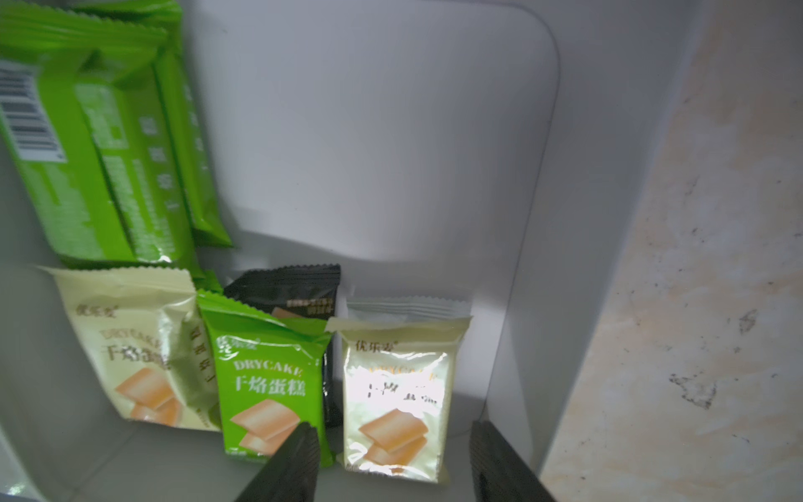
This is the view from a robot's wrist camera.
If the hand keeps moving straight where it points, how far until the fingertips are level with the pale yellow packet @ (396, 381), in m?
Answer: 0.013
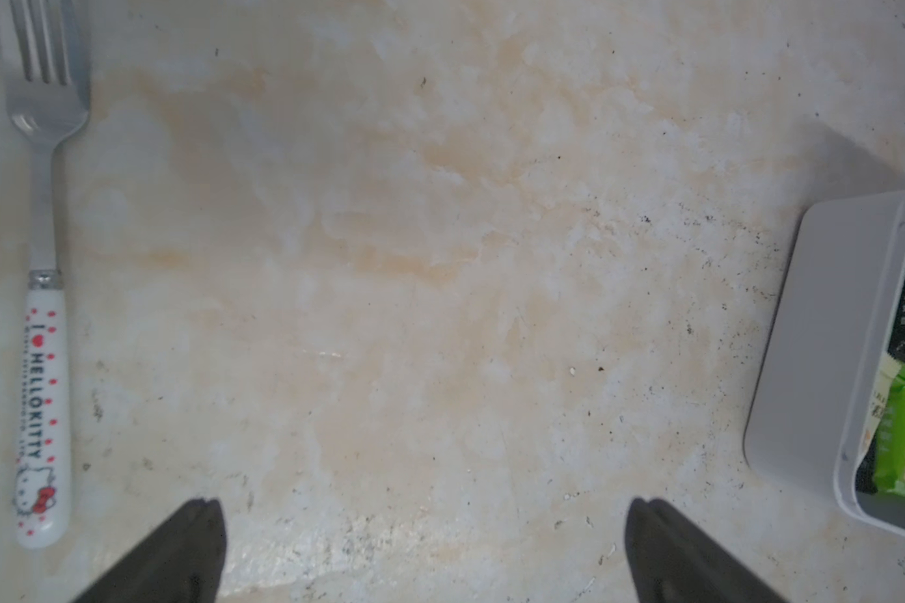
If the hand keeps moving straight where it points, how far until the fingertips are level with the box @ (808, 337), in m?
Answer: 0.161
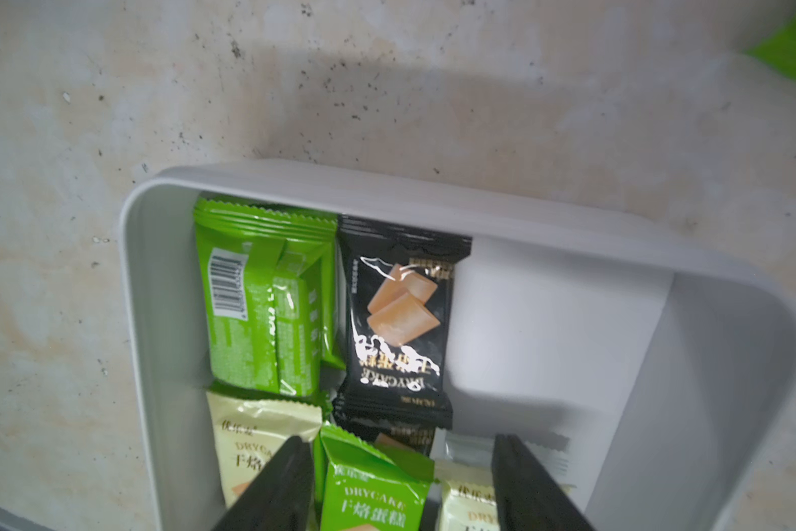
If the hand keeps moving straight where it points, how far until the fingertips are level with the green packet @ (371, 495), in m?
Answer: 0.020
